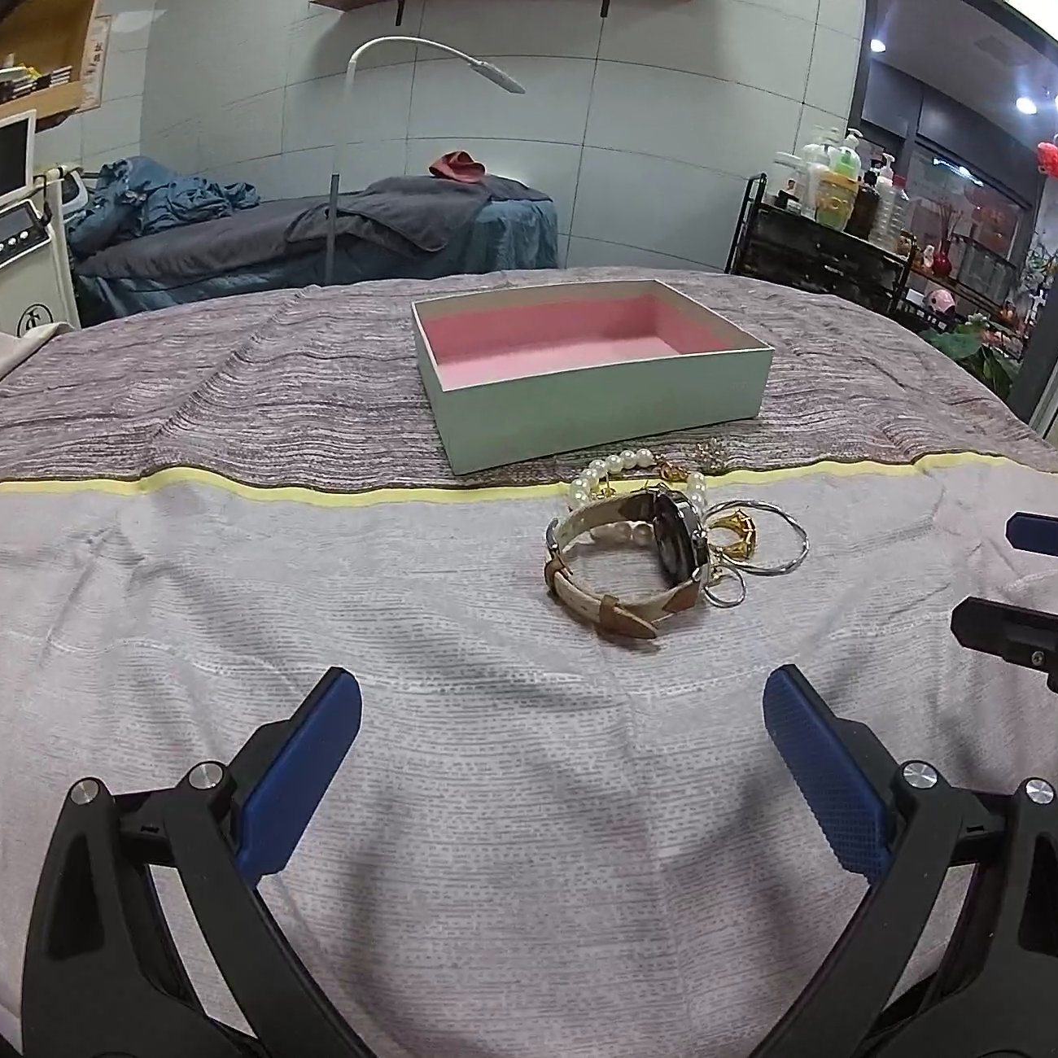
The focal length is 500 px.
To fit around the wristwatch, the fingers should spread 2.4 inches.
The wristwatch near (671, 516) lies at a distance from the box near (621, 383) of about 3.7 inches.
Comparing the wristwatch with the box, the nearer to the camera is the wristwatch.
